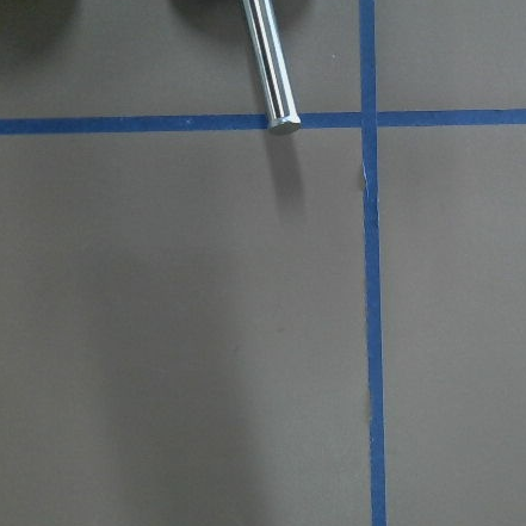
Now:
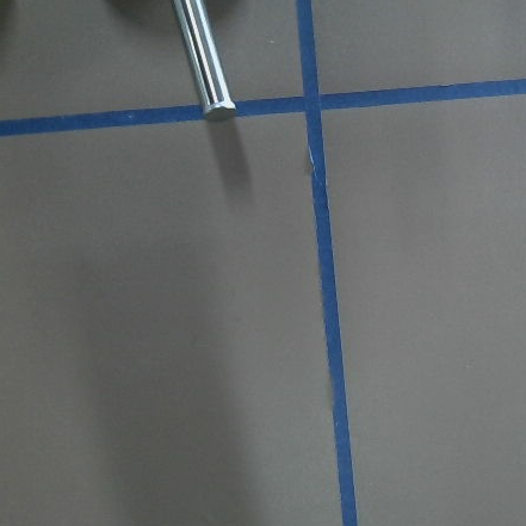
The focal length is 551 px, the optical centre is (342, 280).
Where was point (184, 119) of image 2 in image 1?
[241, 128]
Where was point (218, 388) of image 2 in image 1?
[258, 397]
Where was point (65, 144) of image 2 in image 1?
[121, 146]
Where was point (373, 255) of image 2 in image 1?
[420, 274]
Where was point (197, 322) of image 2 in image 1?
[241, 330]
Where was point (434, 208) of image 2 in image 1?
[483, 231]
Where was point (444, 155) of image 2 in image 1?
[496, 179]
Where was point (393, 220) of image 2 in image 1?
[441, 240]
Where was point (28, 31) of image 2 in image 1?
[91, 31]
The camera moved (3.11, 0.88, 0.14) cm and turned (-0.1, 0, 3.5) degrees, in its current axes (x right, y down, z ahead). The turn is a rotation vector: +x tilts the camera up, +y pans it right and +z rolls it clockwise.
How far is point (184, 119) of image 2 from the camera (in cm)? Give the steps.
In image 1: (241, 128)
Lens distortion: small
Corrected for the turn = (241, 128) rotated by (0.1, 0, -3.5) degrees = (232, 133)
Disparity in x = 232 - 184 = 48 px
Pixels from centre = 232 - 342 = -110 px
Depth = (focal length * move right - pixels from centre * move ahead) / disparity = (551 * 3.11 - (-110) * 0.14) / 48 = (1713.61 - (-15.4)) / 48 = 1729.01 / 48 = 36.0 cm
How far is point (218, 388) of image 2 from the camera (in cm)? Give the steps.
In image 1: (258, 397)
Lens distortion: small
Corrected for the turn = (258, 397) rotated by (0.1, 0, -3.5) degrees = (265, 401)
Disparity in x = 265 - 218 = 47 px
Pixels from centre = 265 - 342 = -77 px
Depth = (focal length * move right - pixels from centre * move ahead) / disparity = (551 * 3.11 - (-77) * 0.14) / 47 = (1713.61 - (-10.78)) / 47 = 1724.39 / 47 = 36.7 cm
